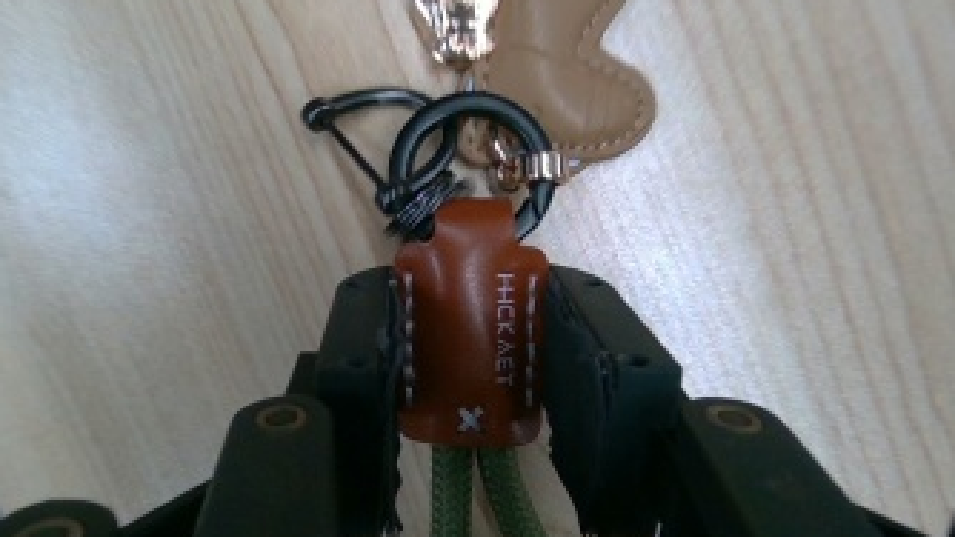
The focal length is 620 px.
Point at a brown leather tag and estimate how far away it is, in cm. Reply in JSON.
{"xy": [470, 275], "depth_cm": 8.7}
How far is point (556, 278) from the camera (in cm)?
8.9
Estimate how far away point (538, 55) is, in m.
0.108
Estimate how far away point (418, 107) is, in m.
0.112
